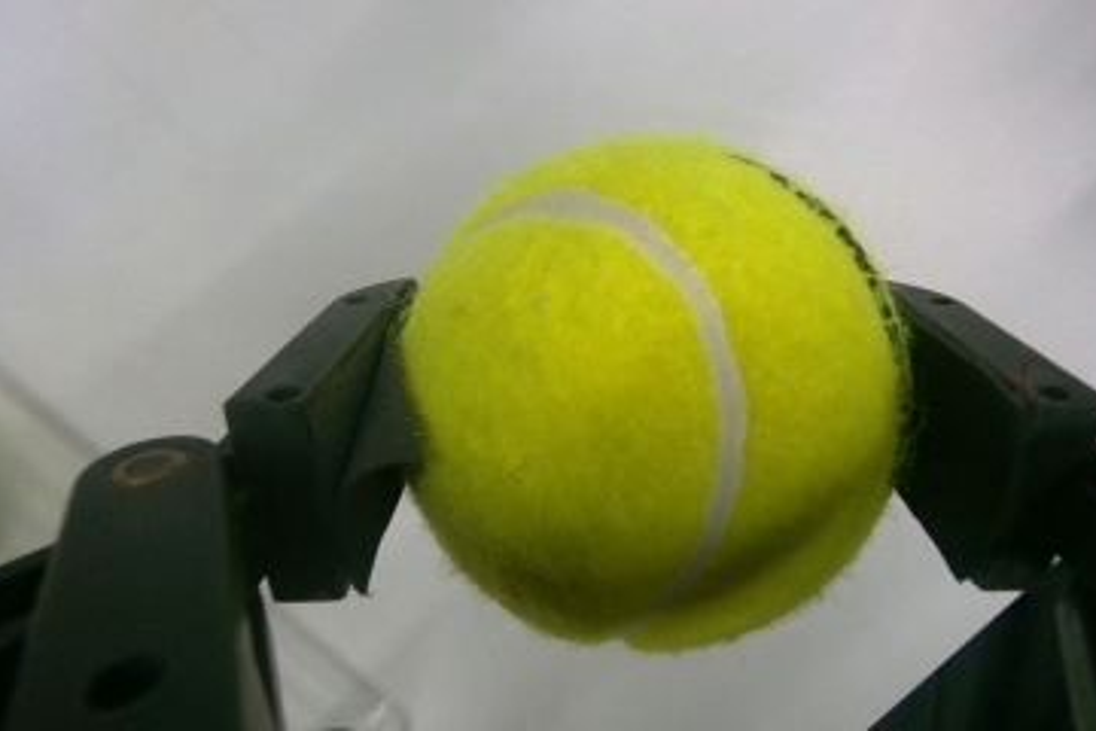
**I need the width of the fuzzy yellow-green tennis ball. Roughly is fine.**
6 cm

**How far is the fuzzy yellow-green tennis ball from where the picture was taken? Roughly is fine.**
7 cm

